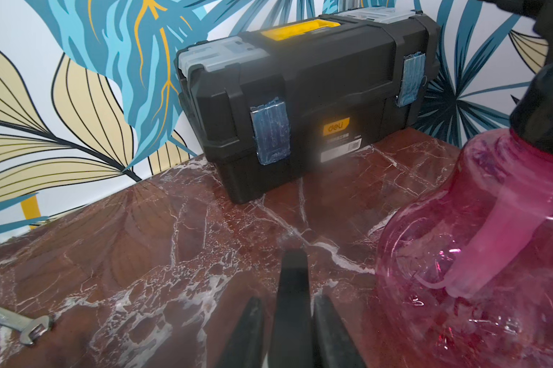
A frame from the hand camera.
### How far ahead of your fingertips is the metal wrench, counting only the way the gripper faces?
Options: 4 inches | 2 inches
4 inches

### how much do i slide the jaws over and up or down so they're lined up on the metal wrench
Options: left by 11 inches and down by 7 inches | left by 11 inches and up by 7 inches | right by 11 inches and down by 7 inches | right by 11 inches and up by 7 inches
left by 11 inches and down by 7 inches

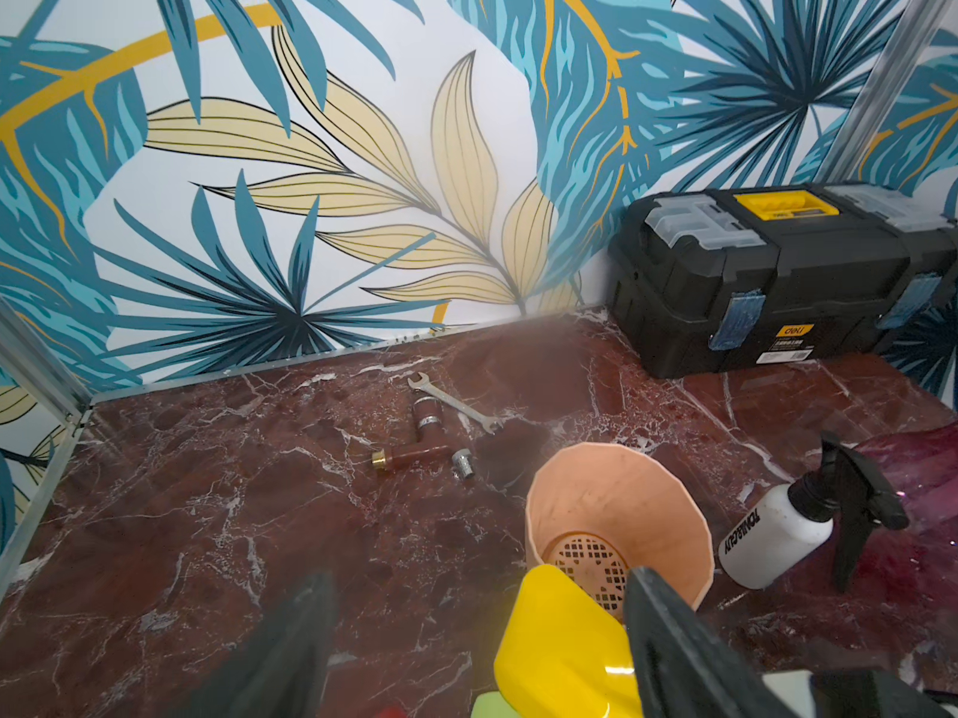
### How far ahead of your fingertips is the white spray bottle, counting only the way the gripper faces?
Options: 13 inches | 24 inches | 7 inches
7 inches

